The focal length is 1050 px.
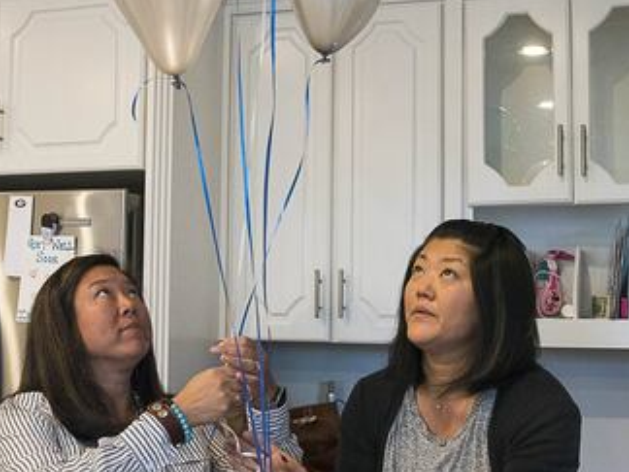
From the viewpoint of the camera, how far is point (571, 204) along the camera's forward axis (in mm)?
2881

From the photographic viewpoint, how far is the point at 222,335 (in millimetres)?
3037

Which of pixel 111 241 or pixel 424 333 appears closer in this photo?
pixel 424 333

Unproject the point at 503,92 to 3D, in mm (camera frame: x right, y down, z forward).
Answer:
(511, -389, 2859)

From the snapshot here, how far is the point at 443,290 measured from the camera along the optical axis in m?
1.56

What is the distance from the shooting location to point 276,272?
9.73ft

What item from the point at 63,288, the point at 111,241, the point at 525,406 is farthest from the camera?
the point at 111,241

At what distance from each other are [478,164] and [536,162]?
15 centimetres

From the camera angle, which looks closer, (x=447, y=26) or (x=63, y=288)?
(x=63, y=288)

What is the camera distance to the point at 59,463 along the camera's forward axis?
1557mm

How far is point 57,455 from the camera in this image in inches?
62.2

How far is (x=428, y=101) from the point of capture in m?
2.89

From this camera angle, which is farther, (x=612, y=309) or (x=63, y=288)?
(x=612, y=309)

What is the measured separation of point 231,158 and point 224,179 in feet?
0.22

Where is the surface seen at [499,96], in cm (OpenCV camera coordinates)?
(50, -38, 286)

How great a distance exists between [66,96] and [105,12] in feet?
0.83

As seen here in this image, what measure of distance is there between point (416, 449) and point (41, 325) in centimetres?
68

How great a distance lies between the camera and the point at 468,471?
4.95ft

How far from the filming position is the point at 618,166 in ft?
9.07

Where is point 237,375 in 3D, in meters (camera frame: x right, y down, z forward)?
(-0.12, 0.21, 1.59)

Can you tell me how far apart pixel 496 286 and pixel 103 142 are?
154 centimetres

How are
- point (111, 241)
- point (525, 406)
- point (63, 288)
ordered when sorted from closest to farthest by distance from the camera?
point (525, 406)
point (63, 288)
point (111, 241)
